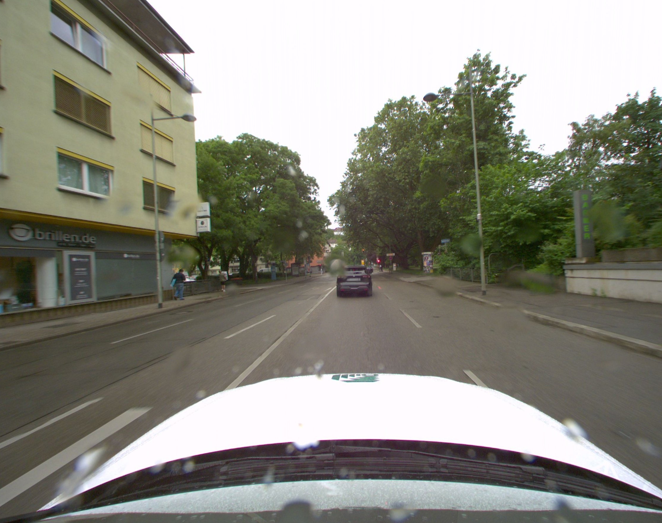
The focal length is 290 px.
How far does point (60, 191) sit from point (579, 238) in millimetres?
19477

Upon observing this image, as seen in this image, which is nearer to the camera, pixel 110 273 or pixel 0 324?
pixel 0 324

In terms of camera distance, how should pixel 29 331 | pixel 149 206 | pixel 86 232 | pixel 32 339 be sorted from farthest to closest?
pixel 149 206 → pixel 86 232 → pixel 29 331 → pixel 32 339

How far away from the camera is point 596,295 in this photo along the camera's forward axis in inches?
364

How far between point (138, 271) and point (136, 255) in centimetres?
84

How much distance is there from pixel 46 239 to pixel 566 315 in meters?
17.6

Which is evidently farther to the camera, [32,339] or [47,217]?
[47,217]

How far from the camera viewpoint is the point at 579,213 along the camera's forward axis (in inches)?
394

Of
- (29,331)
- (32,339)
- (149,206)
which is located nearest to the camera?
(32,339)

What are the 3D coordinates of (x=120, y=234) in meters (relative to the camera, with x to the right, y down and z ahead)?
(-10.25, -1.32, 14.89)

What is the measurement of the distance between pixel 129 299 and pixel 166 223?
4260 mm

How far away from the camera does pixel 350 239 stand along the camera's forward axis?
62.6 metres

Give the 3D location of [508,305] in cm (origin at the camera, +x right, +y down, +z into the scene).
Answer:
(580, 142, 891)

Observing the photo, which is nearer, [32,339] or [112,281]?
[32,339]

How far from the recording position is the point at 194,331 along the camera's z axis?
776cm

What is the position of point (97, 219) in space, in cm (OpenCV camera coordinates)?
(-967, -171, 1276)

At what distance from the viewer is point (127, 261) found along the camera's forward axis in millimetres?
15053

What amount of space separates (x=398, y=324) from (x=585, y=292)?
25.8 ft

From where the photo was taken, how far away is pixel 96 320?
11.5 metres

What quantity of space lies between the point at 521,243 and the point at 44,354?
20381 millimetres

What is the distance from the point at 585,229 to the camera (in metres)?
10.0

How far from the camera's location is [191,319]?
32.8 ft

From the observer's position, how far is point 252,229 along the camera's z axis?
2898 cm
